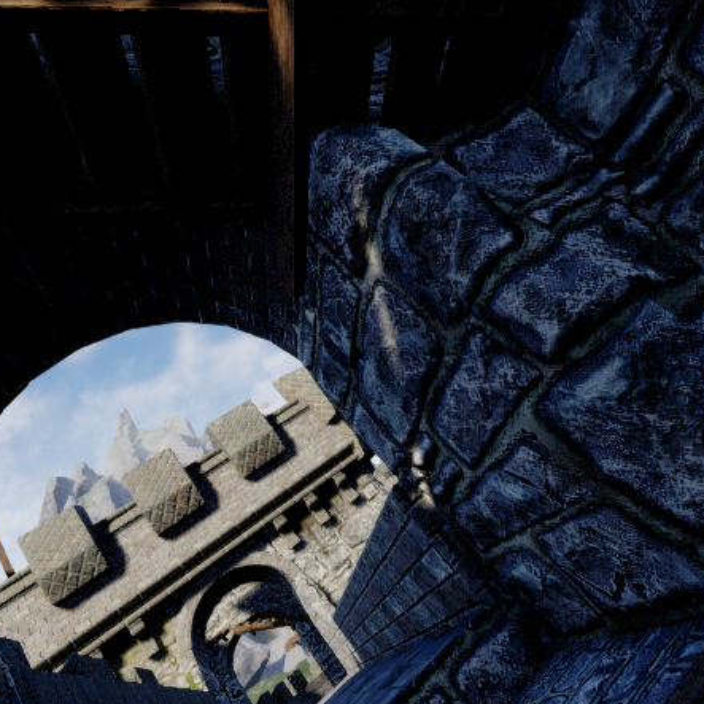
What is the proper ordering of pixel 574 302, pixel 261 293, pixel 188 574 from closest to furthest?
1. pixel 574 302
2. pixel 261 293
3. pixel 188 574

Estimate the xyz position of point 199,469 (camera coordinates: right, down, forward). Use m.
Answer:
(-4.11, 3.18, 13.45)

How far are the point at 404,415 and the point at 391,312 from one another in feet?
2.69

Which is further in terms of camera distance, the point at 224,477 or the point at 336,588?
the point at 224,477

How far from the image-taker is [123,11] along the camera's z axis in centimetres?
212

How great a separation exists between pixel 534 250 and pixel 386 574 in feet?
12.4

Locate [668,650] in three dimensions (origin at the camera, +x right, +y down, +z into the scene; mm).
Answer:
(1363, 1292, 2144)

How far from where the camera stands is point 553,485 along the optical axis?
249 centimetres

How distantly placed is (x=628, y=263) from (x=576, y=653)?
2.24m

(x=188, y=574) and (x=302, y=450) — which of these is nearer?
(x=188, y=574)

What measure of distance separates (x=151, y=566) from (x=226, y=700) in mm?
3822

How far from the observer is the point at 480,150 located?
10.0 ft

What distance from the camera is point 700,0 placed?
99.2 inches

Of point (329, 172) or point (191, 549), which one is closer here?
point (329, 172)

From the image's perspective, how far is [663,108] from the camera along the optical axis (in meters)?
2.82

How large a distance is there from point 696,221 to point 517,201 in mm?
931

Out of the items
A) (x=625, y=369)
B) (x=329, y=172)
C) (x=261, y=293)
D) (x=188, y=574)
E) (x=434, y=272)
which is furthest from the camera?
(x=188, y=574)

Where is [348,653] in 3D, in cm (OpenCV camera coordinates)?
(-7, 607, 988)

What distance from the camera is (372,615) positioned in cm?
636

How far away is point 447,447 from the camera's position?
3131 millimetres

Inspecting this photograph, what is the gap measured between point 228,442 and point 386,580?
9.21 m

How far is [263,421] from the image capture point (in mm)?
13916

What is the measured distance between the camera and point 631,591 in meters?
2.41
